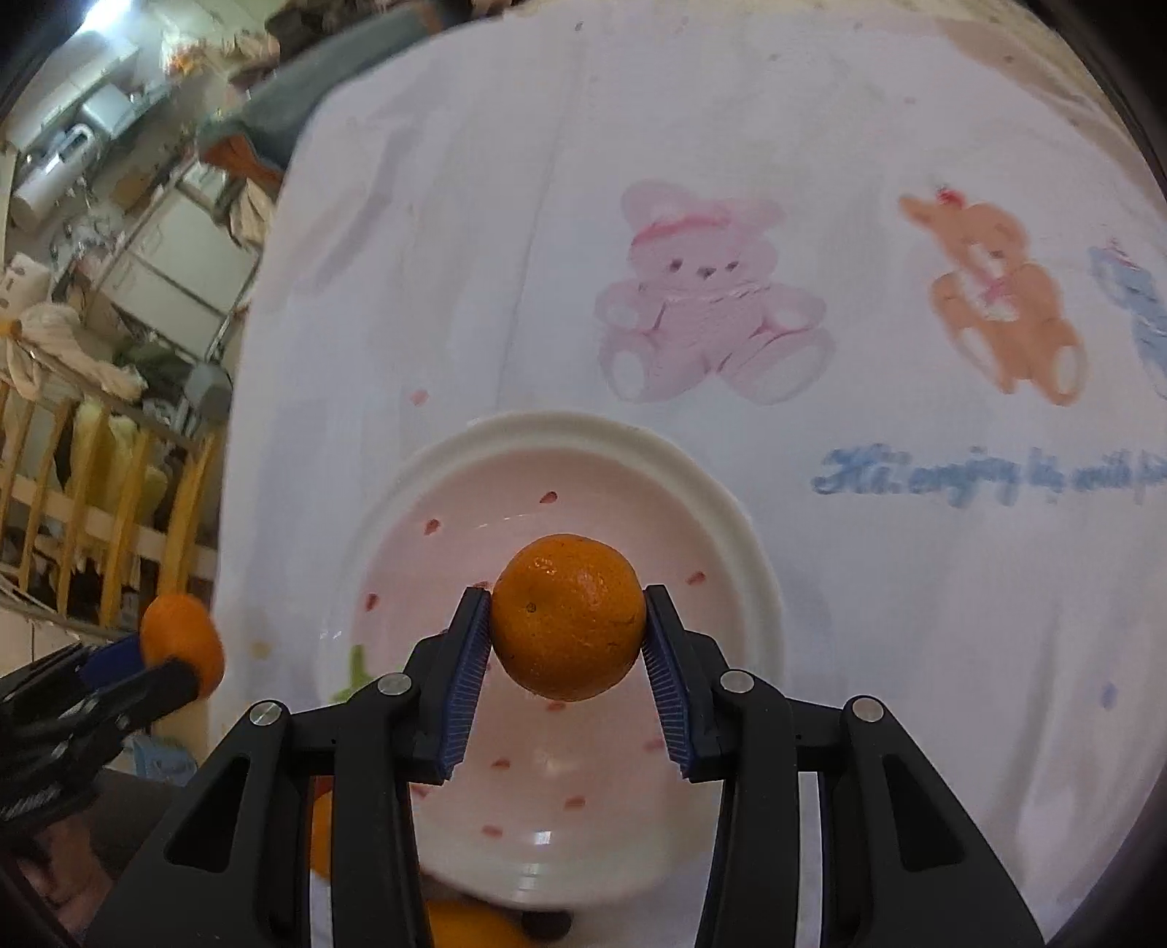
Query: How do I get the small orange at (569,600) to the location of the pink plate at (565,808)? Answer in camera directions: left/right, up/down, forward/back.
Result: 0.0 in to the left, 4.0 in down and 1.6 in forward
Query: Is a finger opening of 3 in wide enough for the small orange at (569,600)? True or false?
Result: True
